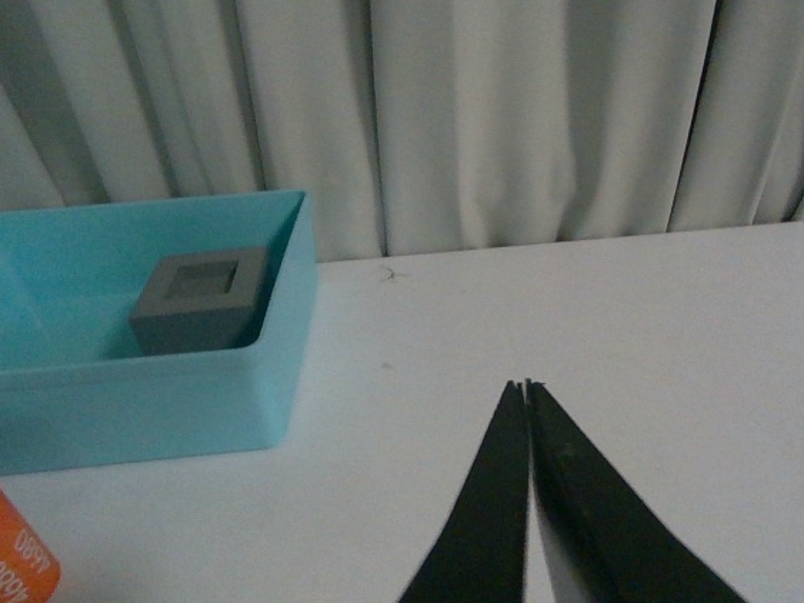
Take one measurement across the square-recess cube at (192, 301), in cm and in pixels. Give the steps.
True span: about 9.4 cm
Edge pixels: (135, 307), (260, 296)
Span in the image = sqrt((260 - 135)^2 + (307 - 296)^2) = 125 px
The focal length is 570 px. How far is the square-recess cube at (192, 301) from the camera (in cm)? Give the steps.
Depth = focal length * true span / span in the image = 570 * 9.4 / 125 = 42.9 cm
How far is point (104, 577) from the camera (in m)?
0.346
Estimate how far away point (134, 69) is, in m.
0.510
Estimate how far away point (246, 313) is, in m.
0.438
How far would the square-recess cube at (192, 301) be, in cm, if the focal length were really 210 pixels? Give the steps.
Depth = focal length * true span / span in the image = 210 * 9.4 / 125 = 15.8 cm
